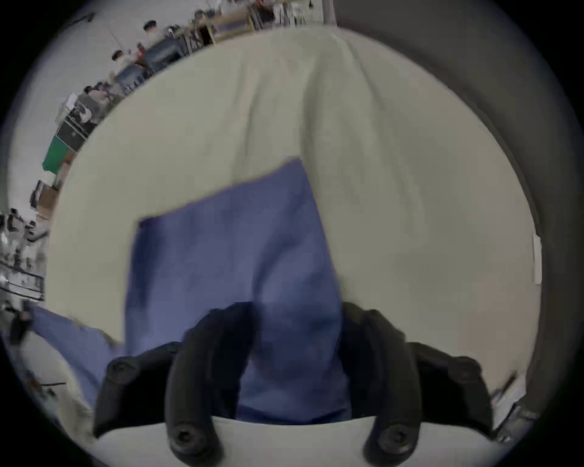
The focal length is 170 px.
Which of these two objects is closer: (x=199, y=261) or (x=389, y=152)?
(x=389, y=152)

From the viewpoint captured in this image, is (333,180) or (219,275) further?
(219,275)

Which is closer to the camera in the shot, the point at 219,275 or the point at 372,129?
the point at 372,129

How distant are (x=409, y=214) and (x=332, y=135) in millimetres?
90

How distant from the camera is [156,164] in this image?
0.142 meters

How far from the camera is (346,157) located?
0.126 metres

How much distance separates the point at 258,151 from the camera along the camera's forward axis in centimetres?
13.4

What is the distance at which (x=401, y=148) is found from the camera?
0.394ft

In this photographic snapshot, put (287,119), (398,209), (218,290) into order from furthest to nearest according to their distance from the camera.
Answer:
(218,290)
(287,119)
(398,209)

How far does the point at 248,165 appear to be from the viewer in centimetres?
13.3

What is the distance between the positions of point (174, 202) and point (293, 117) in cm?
13.4

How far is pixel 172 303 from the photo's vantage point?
0.543 ft

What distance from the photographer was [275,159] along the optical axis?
13.1cm

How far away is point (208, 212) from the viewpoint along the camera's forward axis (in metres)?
0.175

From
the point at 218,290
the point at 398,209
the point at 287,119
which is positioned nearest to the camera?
the point at 398,209

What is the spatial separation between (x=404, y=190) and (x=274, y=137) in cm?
11.7

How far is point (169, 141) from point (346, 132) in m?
0.188

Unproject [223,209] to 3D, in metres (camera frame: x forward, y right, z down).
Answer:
(0.174, -0.073, -0.026)

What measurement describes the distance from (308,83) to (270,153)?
0.107 meters

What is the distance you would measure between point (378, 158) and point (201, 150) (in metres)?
0.161

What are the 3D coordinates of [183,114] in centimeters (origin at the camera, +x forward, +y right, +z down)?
(15.5, -13.6, -15.1)

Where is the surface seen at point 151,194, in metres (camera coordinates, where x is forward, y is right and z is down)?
(0.138, -0.145, -0.041)

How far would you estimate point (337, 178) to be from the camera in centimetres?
12.5
